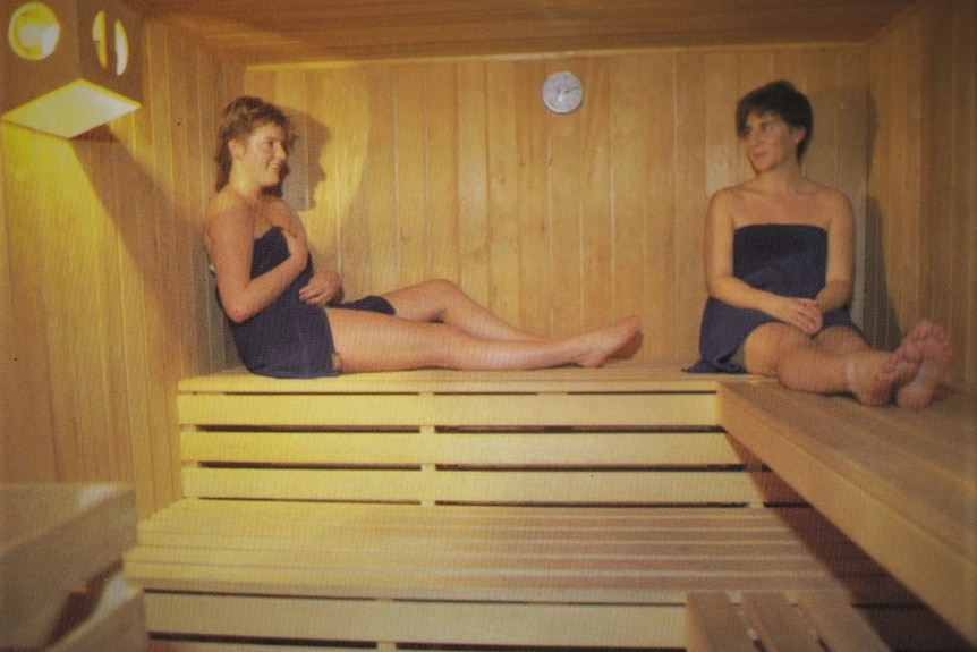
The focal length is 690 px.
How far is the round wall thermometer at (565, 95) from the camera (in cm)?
253.7
